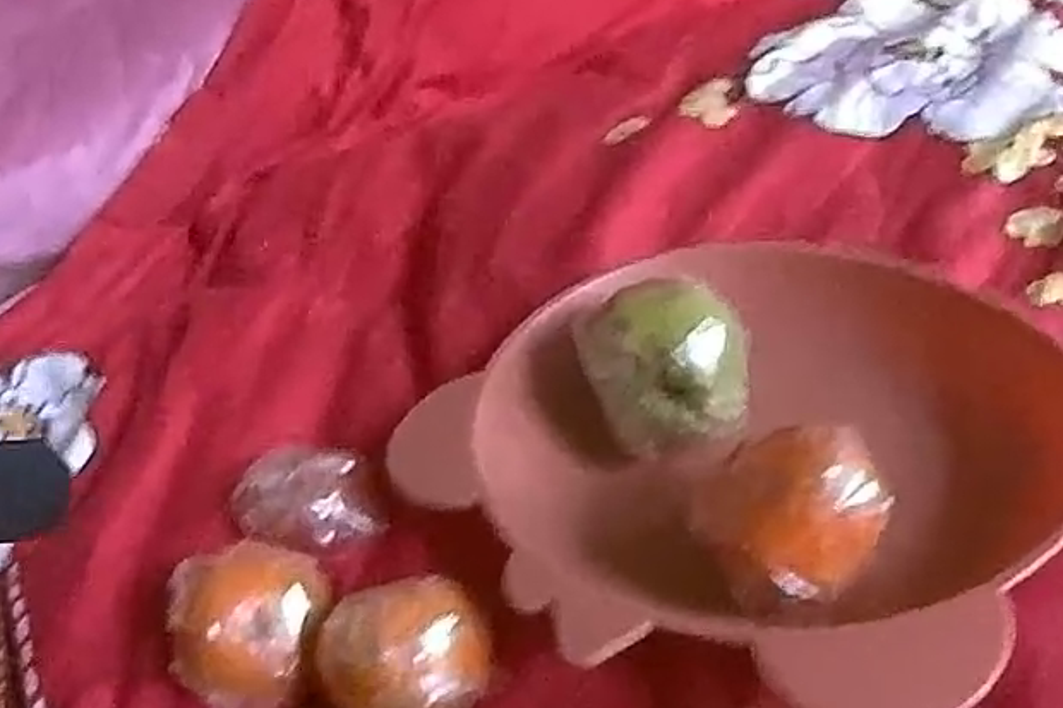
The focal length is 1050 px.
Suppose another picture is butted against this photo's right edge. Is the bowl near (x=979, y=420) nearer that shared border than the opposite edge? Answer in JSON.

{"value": "yes"}

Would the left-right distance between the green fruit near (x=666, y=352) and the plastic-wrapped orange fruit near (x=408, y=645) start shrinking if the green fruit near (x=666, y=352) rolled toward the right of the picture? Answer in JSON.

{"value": "no"}

